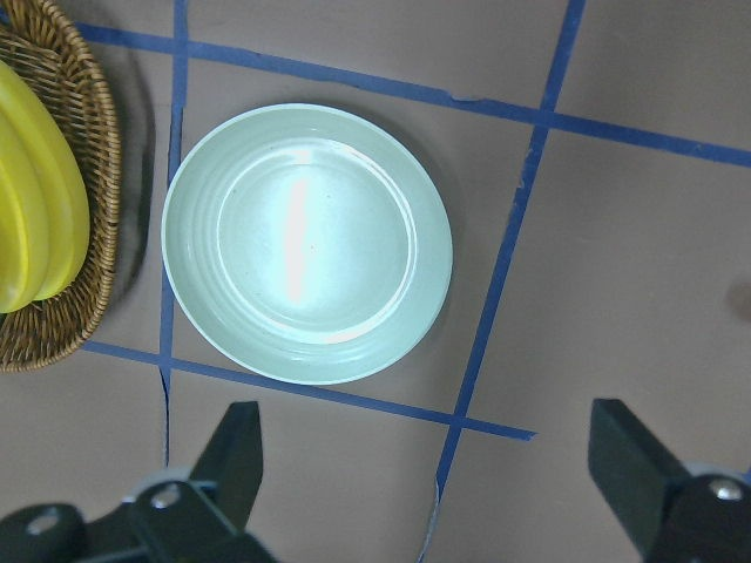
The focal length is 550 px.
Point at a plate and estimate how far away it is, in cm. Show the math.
Position in the image: (306, 235)
Edge pixels: (162, 244), (451, 244)
Span in pixels = 451 - 162 = 289 px
True span ≈ 19.7 cm
Distance from the camera = focal length · true span / span in pixels = 550 · 19.7 / 289 = 37.5 cm
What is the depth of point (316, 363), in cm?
41.0
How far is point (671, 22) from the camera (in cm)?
32.8
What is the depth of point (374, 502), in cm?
47.6
